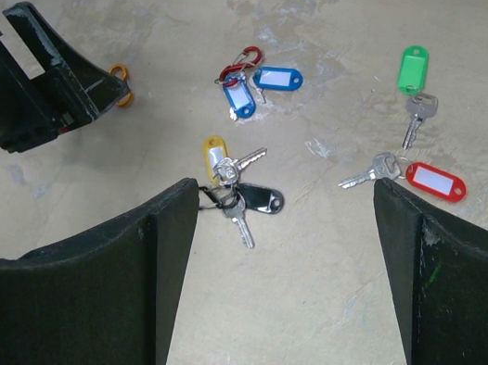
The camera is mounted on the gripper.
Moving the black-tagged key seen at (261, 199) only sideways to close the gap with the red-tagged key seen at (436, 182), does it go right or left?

right

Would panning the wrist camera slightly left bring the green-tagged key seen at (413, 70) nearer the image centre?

no

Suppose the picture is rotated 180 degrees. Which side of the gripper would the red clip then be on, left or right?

right

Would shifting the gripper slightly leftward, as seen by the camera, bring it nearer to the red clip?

yes

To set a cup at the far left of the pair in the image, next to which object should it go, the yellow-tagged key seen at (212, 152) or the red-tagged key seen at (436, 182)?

the yellow-tagged key

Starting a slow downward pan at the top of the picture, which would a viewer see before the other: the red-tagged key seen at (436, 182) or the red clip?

the red clip

